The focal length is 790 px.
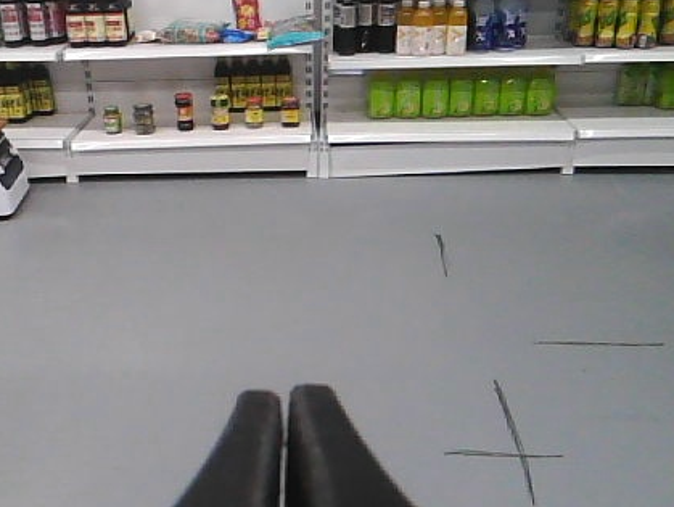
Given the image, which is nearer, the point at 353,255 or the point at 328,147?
the point at 353,255

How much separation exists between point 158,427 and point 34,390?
1.078 feet

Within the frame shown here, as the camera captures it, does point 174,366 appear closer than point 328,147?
Yes

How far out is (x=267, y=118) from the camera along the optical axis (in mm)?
3147

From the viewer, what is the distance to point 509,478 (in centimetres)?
151.0

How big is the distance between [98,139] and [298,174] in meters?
0.771

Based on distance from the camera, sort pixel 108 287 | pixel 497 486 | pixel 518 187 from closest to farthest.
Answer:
pixel 497 486
pixel 108 287
pixel 518 187

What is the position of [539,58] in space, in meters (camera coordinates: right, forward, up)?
(0.723, 2.923, 0.699)

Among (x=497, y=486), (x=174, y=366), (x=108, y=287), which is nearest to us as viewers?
(x=497, y=486)

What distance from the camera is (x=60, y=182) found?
294.8 centimetres

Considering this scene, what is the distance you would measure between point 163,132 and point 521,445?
6.422 ft

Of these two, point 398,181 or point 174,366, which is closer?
point 174,366

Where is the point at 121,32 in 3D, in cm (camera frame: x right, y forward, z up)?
(-78.8, 286.8, 80.6)

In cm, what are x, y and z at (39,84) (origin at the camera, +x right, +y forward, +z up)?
(-121.4, 318.4, 68.9)

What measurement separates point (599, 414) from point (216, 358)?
841mm

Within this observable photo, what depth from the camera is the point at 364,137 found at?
2.968 m

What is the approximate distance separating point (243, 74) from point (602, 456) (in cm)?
208.4

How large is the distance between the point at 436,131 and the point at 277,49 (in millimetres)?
670

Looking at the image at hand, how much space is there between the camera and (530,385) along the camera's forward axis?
1.785m

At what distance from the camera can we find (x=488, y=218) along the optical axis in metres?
2.639

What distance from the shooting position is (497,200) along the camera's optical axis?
2.791 m

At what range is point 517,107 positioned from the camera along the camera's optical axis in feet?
10.287

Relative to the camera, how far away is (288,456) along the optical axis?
0.114 m
